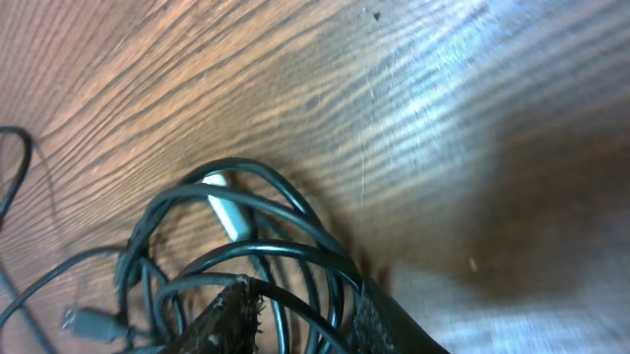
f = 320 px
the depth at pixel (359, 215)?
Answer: Estimated at 11.2 centimeters.
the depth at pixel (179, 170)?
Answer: Estimated at 15.2 centimeters.
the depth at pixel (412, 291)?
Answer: Estimated at 10.8 centimeters.
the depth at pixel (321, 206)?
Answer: Estimated at 11.8 centimeters.
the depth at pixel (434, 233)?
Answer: Estimated at 10.1 centimeters.
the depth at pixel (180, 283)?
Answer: Estimated at 13.8 centimeters.
